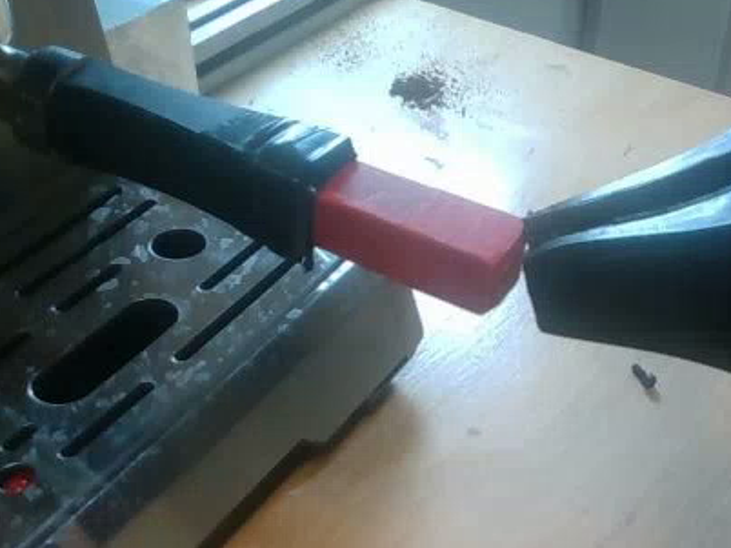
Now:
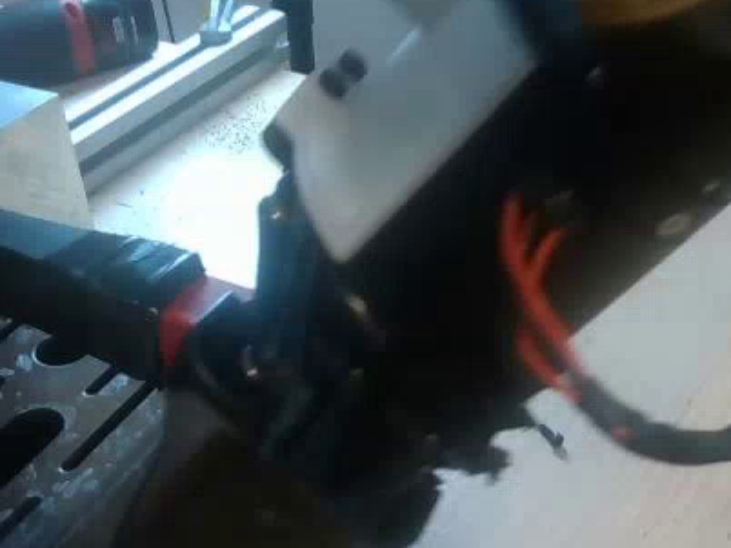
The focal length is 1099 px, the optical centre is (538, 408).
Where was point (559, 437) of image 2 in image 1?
[651, 379]
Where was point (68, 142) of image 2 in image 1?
[188, 43]
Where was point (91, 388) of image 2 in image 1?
[206, 284]
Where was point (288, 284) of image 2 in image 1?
moved
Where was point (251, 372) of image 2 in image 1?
moved
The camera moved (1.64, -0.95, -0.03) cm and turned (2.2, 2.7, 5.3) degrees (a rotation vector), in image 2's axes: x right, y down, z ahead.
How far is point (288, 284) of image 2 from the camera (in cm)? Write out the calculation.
Match in image 1: it moved, so can't triangulate
Depth ~ 22.4 cm
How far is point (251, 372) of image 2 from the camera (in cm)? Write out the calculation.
Match in image 1: it moved, so can't triangulate
Depth ~ 23.6 cm
